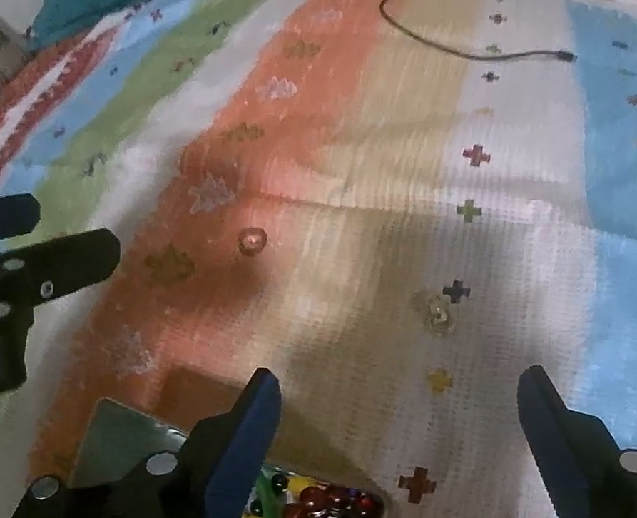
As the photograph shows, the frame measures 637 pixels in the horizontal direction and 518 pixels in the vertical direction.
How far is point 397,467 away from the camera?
0.666 feet

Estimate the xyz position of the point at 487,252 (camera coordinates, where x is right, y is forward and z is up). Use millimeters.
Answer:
(103, 255, 4)

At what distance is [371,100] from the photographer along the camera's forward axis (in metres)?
0.354

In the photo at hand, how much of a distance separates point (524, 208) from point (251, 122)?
235 millimetres

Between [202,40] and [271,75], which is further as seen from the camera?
[202,40]

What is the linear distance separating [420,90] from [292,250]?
183mm

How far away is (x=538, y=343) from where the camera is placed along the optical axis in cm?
21.7

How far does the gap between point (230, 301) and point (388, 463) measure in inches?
5.38

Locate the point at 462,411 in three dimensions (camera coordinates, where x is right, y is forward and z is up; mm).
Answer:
(73, 210, -80)

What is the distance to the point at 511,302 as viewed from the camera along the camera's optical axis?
0.235 metres

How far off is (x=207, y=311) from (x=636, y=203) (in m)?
0.302

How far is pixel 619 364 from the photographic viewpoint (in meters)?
0.197

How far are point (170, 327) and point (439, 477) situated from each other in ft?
0.599

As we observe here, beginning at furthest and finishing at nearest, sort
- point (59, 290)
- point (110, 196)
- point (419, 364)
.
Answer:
point (110, 196) > point (419, 364) > point (59, 290)

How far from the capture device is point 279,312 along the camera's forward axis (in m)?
0.265

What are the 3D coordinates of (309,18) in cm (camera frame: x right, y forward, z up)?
(-2.2, 45.2, 27.5)

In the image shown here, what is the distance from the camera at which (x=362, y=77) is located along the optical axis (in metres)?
0.374

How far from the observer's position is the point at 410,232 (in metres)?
0.276

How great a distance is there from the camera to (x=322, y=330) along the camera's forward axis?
253 mm

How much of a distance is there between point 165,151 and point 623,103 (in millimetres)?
409

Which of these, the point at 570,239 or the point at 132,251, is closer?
the point at 570,239

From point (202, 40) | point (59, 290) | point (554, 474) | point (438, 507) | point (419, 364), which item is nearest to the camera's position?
point (554, 474)
